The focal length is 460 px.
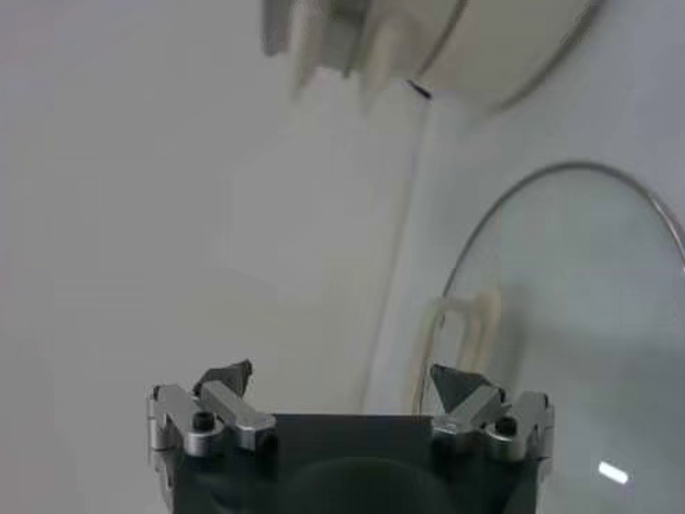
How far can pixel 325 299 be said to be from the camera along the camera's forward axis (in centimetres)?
64.7

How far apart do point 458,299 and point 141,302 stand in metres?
0.43

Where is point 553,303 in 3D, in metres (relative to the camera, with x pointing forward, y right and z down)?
(0.292, 0.132, 0.029)

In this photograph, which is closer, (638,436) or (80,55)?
(638,436)

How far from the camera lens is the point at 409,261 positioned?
586mm

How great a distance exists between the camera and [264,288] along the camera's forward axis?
63.8 centimetres

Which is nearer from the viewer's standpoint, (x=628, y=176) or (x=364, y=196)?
(x=628, y=176)

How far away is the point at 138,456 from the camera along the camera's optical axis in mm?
613

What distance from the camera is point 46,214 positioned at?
60.8 cm

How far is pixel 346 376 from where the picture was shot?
64.8cm

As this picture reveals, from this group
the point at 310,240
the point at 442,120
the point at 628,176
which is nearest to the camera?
the point at 628,176

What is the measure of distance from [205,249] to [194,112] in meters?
0.19

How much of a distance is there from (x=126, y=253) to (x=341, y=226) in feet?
0.98

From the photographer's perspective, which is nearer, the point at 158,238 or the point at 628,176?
the point at 628,176

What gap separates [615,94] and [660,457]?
20.1 centimetres

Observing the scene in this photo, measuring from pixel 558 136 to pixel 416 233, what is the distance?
10.66 inches

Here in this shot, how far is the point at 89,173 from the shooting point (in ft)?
2.02

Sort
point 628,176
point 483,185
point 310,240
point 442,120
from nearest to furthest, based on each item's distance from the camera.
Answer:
point 628,176
point 483,185
point 442,120
point 310,240

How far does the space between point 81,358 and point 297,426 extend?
22.17 inches

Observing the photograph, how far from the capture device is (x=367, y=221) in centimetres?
65.7

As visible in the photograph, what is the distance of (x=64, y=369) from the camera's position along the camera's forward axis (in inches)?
23.80

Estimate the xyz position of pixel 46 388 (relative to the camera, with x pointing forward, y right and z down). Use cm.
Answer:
(60.1, -40.2, 17.9)

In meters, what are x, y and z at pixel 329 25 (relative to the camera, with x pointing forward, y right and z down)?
(0.333, -0.009, -0.168)
